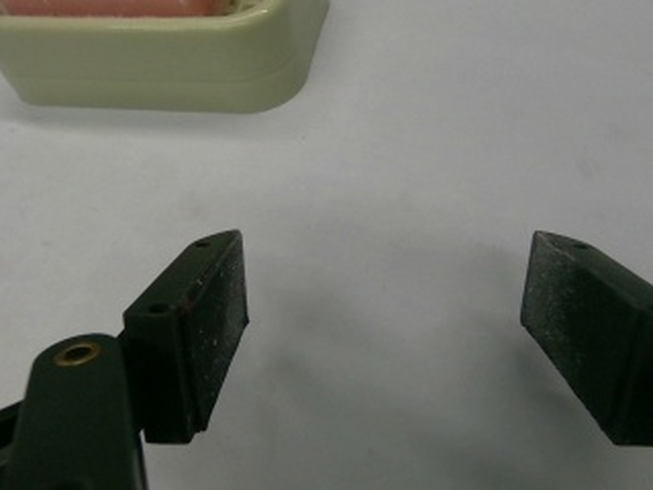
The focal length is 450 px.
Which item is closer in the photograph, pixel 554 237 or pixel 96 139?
pixel 554 237

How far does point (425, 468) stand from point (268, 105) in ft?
0.411

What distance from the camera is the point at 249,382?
0.366ft

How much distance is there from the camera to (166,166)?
154 millimetres

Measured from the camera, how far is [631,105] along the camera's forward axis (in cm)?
14.4

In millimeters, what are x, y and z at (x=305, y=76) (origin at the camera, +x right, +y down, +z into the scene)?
(-8, -64, 168)

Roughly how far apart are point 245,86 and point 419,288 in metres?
0.091

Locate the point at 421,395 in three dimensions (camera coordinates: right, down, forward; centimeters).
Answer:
(2.3, 3.6, 10.5)

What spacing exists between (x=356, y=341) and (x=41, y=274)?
0.318 feet

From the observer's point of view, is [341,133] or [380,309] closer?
[380,309]

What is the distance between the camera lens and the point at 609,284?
6.8 cm

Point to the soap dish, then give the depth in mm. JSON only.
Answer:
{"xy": [152, 66], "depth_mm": 151}

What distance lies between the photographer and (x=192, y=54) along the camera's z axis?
145 mm

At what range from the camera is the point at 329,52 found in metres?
0.176

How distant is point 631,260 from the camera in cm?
11.6

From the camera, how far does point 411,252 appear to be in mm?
125

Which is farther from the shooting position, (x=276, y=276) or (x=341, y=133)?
(x=341, y=133)
